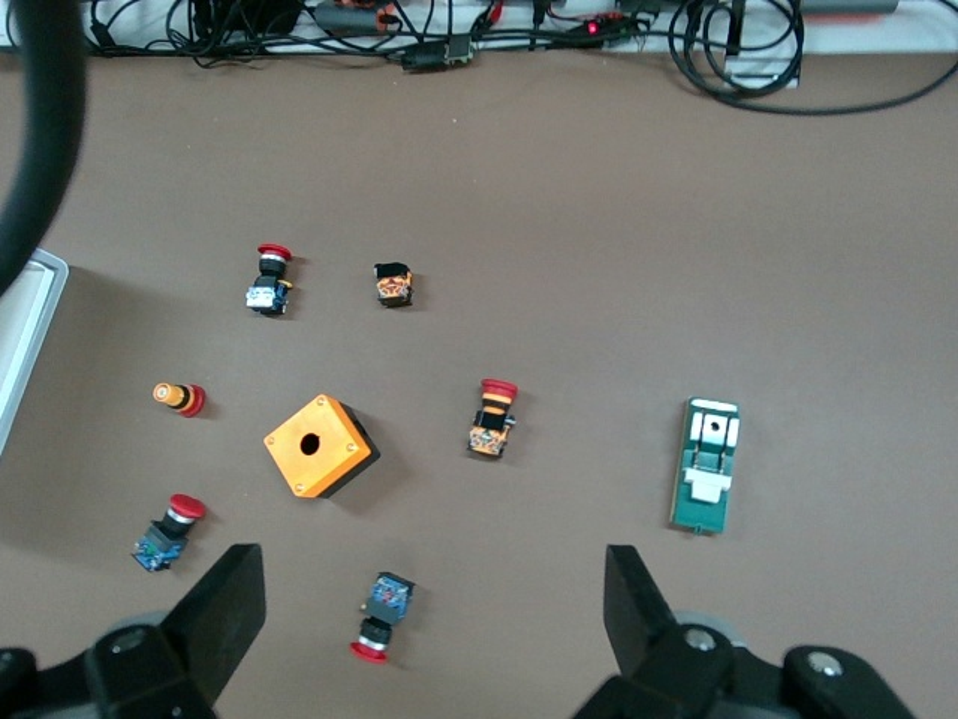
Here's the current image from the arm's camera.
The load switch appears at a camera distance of 0.525 metres.
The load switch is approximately 0.046 metres in width.
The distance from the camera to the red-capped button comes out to 0.552 metres.
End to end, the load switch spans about 0.120 metres.
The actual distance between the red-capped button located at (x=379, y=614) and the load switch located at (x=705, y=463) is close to 0.337 metres.
